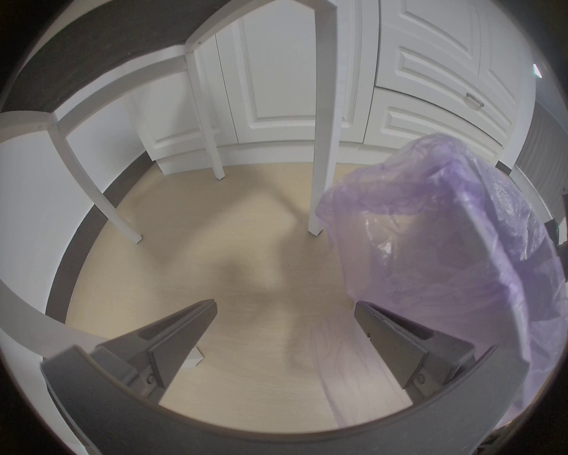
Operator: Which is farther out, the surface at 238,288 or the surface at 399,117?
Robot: the surface at 399,117
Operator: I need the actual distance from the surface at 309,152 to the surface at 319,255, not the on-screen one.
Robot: approximately 35.9 centimeters
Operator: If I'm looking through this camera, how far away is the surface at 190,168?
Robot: approximately 54.2 centimeters
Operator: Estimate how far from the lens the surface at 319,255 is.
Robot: approximately 29.6 centimeters
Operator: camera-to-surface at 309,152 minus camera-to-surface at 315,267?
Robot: approximately 20.1 centimeters
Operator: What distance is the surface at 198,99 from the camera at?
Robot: approximately 28.2 centimeters
